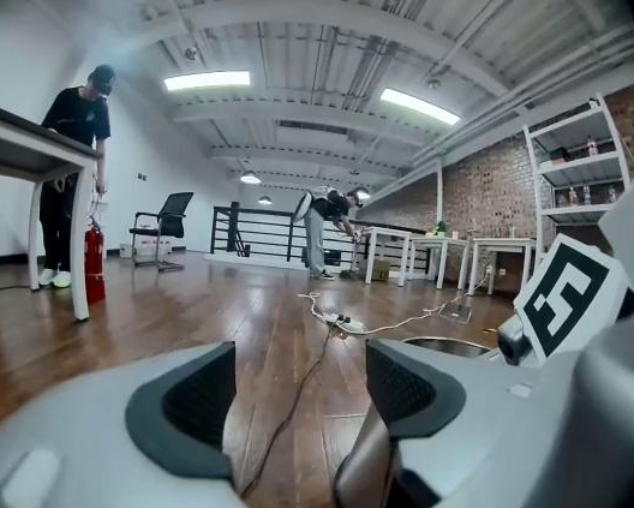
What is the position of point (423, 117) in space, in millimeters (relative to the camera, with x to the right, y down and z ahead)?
(2012, -2525, 2663)

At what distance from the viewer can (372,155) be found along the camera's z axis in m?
4.437

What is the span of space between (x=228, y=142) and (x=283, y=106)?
2262 millimetres

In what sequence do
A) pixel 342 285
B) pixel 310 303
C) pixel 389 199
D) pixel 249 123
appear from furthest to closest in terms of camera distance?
1. pixel 389 199
2. pixel 249 123
3. pixel 342 285
4. pixel 310 303

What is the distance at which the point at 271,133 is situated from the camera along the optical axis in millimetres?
3819

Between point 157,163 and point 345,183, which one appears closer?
point 157,163

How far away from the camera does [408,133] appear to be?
302.7cm

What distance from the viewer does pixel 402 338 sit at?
864 mm

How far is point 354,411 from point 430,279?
11.983ft

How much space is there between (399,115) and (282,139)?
7.864 ft

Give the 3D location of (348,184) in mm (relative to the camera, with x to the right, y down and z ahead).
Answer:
(1188, -2558, 6409)

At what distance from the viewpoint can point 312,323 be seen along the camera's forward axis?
3.165ft

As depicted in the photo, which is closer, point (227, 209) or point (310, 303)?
point (310, 303)

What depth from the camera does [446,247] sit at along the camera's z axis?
2384mm

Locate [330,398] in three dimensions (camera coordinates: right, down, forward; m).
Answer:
(0.046, 0.413, 0.439)

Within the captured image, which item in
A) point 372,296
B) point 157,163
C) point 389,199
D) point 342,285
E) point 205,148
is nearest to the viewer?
point 372,296

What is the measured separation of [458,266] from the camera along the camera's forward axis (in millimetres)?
2956

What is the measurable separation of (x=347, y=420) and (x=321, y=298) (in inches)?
44.71

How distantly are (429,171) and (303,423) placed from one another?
491.9 centimetres

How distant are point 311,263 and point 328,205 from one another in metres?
0.782

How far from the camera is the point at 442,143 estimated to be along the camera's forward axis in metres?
2.885

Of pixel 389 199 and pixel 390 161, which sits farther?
pixel 389 199

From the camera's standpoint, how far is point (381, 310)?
1310mm
